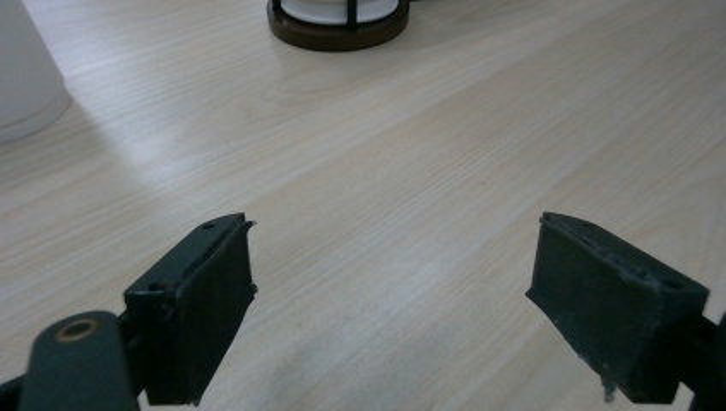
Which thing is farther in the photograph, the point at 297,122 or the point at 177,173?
the point at 297,122

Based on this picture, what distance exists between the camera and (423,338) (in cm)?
12.7

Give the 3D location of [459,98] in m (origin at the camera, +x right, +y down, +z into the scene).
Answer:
(0.057, -0.064, 0.219)

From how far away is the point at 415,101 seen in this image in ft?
0.714

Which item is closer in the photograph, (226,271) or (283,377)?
(226,271)

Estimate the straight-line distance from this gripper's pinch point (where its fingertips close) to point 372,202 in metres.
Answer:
0.054

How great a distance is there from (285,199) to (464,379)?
102 mm

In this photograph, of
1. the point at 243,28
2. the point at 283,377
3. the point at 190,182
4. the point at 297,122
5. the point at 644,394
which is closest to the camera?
the point at 644,394

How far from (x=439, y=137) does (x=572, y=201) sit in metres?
0.071

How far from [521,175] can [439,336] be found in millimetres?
93

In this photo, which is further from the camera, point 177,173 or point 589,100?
point 589,100

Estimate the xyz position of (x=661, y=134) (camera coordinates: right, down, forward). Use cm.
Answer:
(16.1, -3.9, 19.9)

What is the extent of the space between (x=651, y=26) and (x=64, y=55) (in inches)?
16.81

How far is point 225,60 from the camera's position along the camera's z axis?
24.8 centimetres

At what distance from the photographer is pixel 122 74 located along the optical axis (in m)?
0.236

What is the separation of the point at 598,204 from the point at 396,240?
95 mm

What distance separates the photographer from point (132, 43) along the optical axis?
26.3 cm

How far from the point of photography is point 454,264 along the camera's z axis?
146 millimetres

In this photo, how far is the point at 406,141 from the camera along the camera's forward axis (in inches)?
7.65

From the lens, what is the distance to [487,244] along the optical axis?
15.2 centimetres

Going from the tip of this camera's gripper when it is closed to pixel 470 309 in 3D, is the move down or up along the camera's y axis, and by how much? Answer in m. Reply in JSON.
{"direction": "down", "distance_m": 0.030}

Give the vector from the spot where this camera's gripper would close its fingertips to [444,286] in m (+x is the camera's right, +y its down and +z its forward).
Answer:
(0.021, 0.023, 0.027)

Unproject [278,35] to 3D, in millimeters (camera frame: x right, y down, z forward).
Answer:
(-61, -122, 264)

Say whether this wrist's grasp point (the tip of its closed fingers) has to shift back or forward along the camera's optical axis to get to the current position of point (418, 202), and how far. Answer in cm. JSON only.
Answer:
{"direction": "forward", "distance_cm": 5.3}

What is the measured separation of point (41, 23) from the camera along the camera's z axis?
0.935 feet

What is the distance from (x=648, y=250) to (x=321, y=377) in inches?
5.46

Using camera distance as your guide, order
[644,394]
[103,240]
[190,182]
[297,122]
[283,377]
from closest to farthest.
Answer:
[644,394], [283,377], [103,240], [190,182], [297,122]
